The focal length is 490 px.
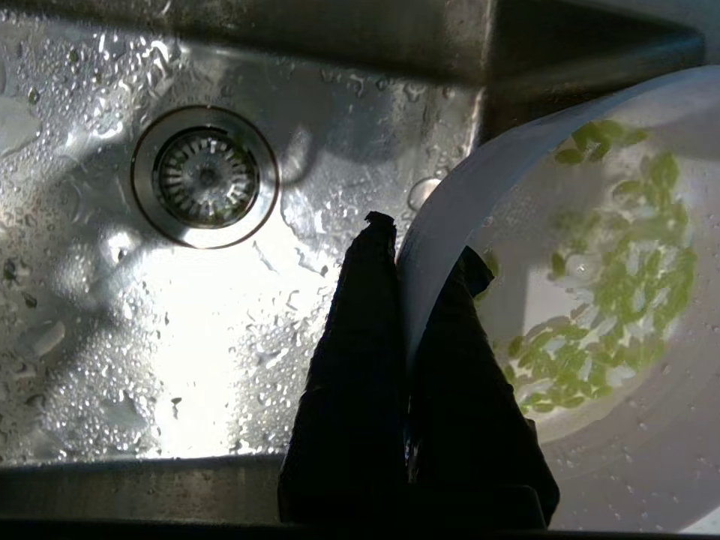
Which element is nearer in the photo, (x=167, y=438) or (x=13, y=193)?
(x=13, y=193)

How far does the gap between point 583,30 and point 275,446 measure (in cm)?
42.7

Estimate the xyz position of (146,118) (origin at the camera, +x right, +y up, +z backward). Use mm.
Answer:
(-168, 119, -379)

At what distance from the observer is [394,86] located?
416mm

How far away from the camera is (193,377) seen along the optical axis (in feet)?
1.456

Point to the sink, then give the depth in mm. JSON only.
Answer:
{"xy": [18, 314], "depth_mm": 395}

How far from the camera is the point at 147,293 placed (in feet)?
1.363

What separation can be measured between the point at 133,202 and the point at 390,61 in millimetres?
242

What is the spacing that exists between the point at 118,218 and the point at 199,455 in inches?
9.31

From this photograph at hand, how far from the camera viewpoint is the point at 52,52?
0.352m

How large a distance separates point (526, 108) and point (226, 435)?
1.281 feet

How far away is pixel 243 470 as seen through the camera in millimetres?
470

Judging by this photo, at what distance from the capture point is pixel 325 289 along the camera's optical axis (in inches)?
17.77

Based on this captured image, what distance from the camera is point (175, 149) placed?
39.1 cm

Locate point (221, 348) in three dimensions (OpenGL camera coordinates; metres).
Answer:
(-0.127, -0.072, -0.443)

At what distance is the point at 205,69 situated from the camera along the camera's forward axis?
0.380 meters

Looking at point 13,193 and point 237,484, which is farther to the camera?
point 237,484
